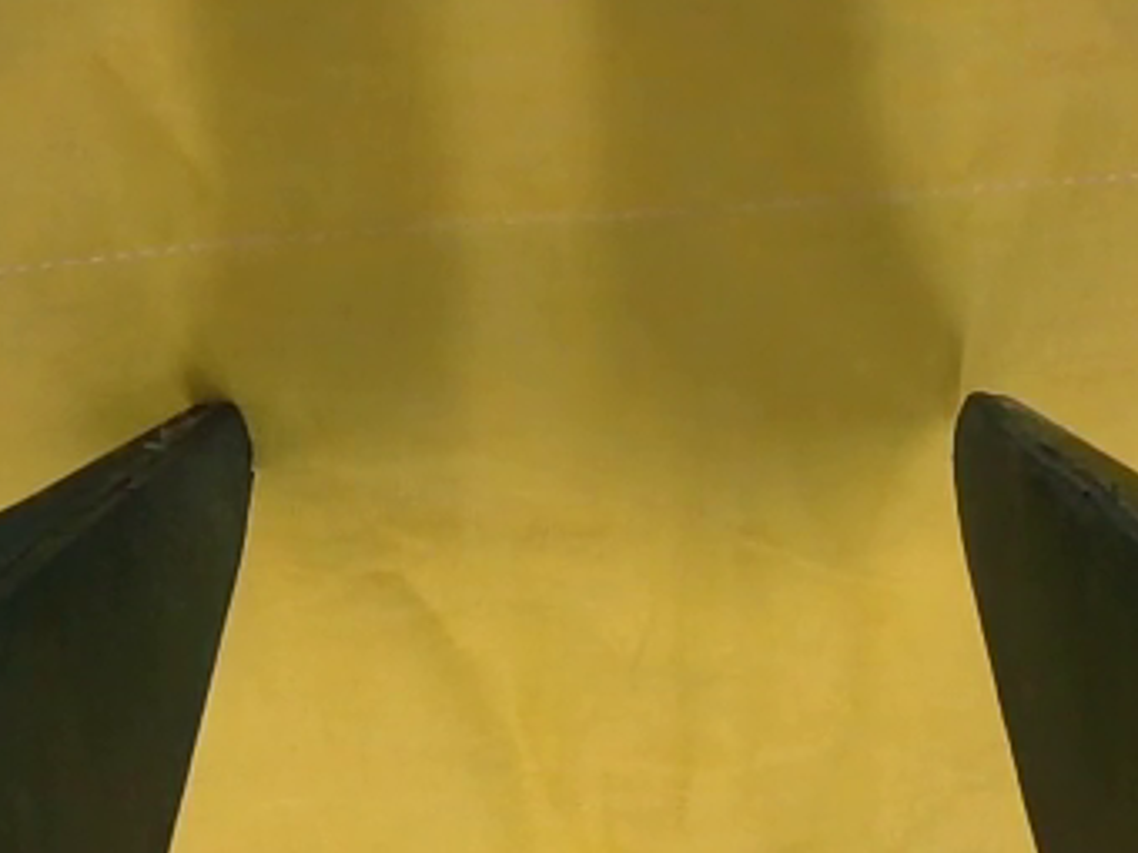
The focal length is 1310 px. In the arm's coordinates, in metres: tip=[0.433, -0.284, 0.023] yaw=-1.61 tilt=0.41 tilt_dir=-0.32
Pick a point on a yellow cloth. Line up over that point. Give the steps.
Yellow cloth: at (604, 162)
Going straight down, the gripper lands at: (594, 434)
Offset right in the picture ≈ 0.002 m
Offset up in the picture ≈ 0.034 m
Picture right, in the arm's axes = (cos(yaw), sin(yaw)) = (cos(-1.61), sin(-1.61)) = (-0.039, -0.999)
Picture up, in the arm's axes = (-sin(yaw), cos(yaw)) = (0.999, -0.039)
Move = offset right × picture right + offset up × picture up = 0.002 × (-0.039, -0.999) + 0.034 × (0.999, -0.039) = (0.034, -0.003) m
New position = tip + move = (0.433, -0.284) + (0.034, -0.003) = (0.467, -0.287) m
Length of the move = √(0.034² + (-0.003)²) = 0.034 m
Lined up before the move (within 0.02 m)? 0.034 ≥ 0.02, so no
